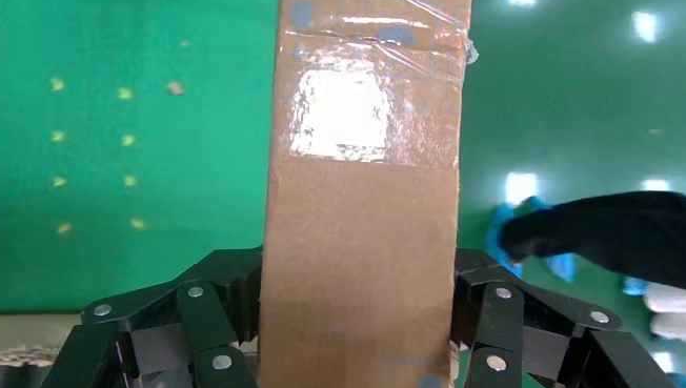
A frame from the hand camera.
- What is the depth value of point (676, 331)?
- ~102 cm.
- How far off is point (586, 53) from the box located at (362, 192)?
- ~97 cm.
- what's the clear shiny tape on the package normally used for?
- it's normally used to seal packages shut.
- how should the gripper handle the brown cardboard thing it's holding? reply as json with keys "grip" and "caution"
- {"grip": "hold it evenly from both sides", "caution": "don't squeeze hard enough to crush the cardboard"}
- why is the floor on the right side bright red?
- it's not red, it's green
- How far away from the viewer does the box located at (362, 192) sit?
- ~12 cm.
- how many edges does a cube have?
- a cube has 12 edges.
